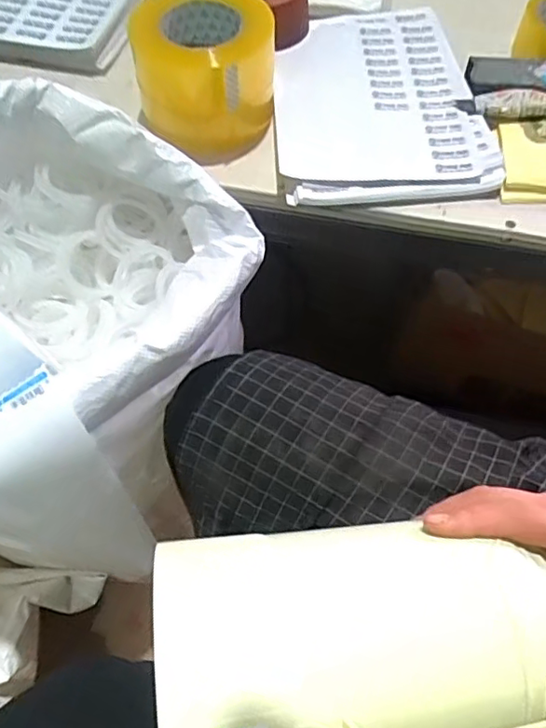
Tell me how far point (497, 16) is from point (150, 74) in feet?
1.816

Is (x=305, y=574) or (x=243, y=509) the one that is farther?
(x=243, y=509)

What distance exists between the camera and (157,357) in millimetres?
436

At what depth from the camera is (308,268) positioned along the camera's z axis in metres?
1.035

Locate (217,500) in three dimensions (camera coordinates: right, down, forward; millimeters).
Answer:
(-44, 108, 451)

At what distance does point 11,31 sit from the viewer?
0.696m

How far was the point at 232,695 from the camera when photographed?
9.37 inches

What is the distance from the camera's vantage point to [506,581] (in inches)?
11.60

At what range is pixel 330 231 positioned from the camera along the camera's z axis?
24.16 inches

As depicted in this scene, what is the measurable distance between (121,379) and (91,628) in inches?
22.37

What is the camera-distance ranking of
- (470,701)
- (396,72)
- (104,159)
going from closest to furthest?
(470,701)
(104,159)
(396,72)

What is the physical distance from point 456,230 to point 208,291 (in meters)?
0.259

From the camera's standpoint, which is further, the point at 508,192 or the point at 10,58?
the point at 10,58

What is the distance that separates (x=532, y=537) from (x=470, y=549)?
0.036 meters

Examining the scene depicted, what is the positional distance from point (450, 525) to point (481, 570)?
0.027m

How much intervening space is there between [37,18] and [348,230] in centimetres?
45.7

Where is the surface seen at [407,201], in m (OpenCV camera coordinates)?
(0.132, -0.159, 0.578)

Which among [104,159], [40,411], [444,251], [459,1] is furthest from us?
[459,1]

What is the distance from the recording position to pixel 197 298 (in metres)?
0.467

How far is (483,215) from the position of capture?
573mm

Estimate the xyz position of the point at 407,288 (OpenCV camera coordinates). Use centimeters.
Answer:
(21.1, -11.8, 91.6)

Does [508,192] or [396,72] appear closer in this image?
[508,192]

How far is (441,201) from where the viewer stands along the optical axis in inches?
22.87
